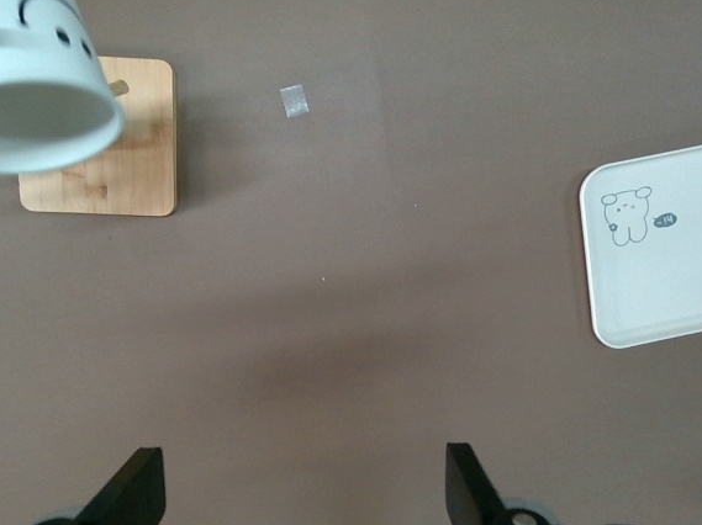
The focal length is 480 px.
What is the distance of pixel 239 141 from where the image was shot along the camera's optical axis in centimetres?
51.6

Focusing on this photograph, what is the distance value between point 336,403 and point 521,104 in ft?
1.317

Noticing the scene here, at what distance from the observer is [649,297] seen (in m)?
0.572

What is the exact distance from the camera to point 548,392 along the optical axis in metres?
0.586

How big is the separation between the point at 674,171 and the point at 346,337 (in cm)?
42.2

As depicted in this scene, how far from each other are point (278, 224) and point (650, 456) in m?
0.553

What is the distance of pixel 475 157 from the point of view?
53.9 cm

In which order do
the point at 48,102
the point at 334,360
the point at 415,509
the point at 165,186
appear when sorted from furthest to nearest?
the point at 415,509
the point at 334,360
the point at 165,186
the point at 48,102

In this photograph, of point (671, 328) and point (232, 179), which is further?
point (671, 328)

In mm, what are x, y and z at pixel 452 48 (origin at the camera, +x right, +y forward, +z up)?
(108, 520, 230)

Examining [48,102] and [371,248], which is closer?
[48,102]

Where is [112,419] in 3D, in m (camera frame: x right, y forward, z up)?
(-0.281, 0.547, -0.185)

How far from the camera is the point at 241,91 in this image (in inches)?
20.04

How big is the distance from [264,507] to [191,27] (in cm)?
55.6

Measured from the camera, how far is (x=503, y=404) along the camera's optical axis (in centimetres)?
58.3

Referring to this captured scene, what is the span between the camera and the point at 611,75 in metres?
0.538

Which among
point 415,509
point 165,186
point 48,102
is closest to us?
point 48,102

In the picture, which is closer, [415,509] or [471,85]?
[471,85]

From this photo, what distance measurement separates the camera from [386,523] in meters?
0.595

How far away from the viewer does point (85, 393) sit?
0.541 meters

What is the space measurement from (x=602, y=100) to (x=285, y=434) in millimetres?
529

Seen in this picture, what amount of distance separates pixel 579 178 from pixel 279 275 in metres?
0.359

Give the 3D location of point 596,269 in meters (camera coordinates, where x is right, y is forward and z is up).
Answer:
(0.287, 0.565, -0.008)
